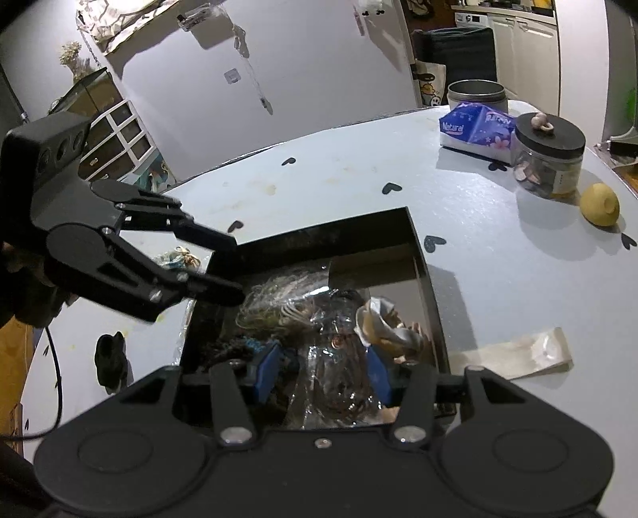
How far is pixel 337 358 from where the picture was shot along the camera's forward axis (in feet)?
0.748

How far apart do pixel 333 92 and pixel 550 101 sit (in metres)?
1.521

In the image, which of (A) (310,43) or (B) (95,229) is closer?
(B) (95,229)

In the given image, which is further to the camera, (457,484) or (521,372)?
(521,372)

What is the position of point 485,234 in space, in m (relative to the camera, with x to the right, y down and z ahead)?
(0.173, -0.045, 0.288)

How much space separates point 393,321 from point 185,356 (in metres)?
0.168

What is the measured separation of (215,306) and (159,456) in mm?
247

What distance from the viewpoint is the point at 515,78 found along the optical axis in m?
1.536

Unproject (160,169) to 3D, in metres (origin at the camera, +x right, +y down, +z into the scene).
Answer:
(-0.762, -0.491, 1.149)

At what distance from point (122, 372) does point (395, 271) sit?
355 millimetres

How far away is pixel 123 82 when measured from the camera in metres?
0.844

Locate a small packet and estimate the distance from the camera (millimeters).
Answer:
(176, 257), 378 millimeters

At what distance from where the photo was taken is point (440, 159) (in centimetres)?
39.2

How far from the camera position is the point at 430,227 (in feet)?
1.042

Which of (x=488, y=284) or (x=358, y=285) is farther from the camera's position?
(x=358, y=285)

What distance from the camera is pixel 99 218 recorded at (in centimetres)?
16.0

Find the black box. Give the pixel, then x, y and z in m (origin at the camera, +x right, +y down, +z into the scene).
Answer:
(319, 235), at (-0.006, -0.038, 0.274)

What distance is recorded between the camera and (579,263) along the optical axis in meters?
0.224

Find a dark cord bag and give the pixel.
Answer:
(339, 383)

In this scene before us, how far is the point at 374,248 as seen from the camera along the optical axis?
0.920 feet
